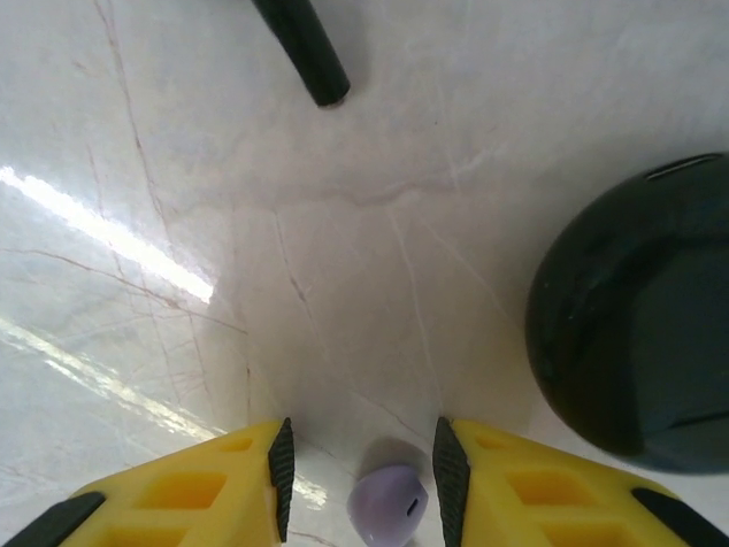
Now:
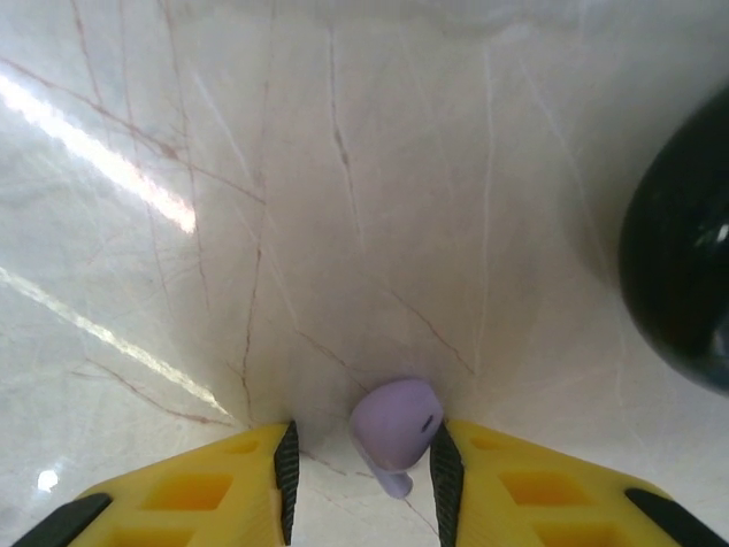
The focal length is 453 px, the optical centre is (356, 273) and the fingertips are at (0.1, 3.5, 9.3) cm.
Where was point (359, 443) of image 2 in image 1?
[357, 525]
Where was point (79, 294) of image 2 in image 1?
[117, 413]
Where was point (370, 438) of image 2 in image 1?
[365, 521]
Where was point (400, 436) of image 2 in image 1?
[390, 520]
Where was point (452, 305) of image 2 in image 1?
[411, 399]
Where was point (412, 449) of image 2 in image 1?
[401, 532]
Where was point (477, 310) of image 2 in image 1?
[434, 402]
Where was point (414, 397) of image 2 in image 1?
[395, 480]
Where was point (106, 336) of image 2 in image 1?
[138, 443]
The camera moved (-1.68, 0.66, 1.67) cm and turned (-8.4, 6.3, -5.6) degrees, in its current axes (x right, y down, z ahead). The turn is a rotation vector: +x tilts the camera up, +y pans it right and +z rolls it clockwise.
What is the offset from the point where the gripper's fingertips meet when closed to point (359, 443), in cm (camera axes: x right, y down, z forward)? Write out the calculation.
In image 1: (357, 525)
Lens distortion: small
Corrected for the turn = (357, 525) rotated by (8.4, -6.3, 5.6) degrees = (288, 442)
Shift in x = 288 − 359 = -71 px
Pixels from centre = 288 − 356 = -68 px
Depth = (focal length × move right − pixels from centre × move ahead) ÷ shift = (453 × (-1.68) − (-68) × 1.67) ÷ (-71) = (-761.04 − (-113.56)) ÷ (-71) = -647.48 ÷ (-71) = 9.1 cm
Right of the camera = (x − centre x) × depth ÷ focal length = (359 − 356) × 9.1 ÷ 453 = 0.1 cm
Down from the camera = (y − centre y) × depth ÷ focal length = (443 − 273) × 9.1 ÷ 453 = 3.4 cm
From the fingertips = (right, down, depth) − fingertips = (0.1, 3.4, 9.1) − (0.1, 3.5, 9.3) = (0.0, -0.1, -0.2) cm
Would the fingertips close on that exact spot? yes
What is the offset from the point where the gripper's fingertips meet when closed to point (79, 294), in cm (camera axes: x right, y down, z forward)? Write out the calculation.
In image 1: (117, 413)
Lens distortion: small, but the parallax is too slight for a reliable depth
Estimated depth ≈ 7.3 cm
Right of the camera = (x − centre x) × depth ÷ focal length = (79 − 356) × 7.3 ÷ 453 = -4.5 cm
Down from the camera = (y − centre y) × depth ÷ focal length = (294 − 273) × 7.3 ÷ 453 = 0.3 cm
From the fingertips = (right, down, depth) − fingertips = (-4.5, 0.3, 7.3) − (0.1, 3.5, 9.3) = (-4.6, -3.2, -2.0) cm
Would the fingertips close on that exact spot? no
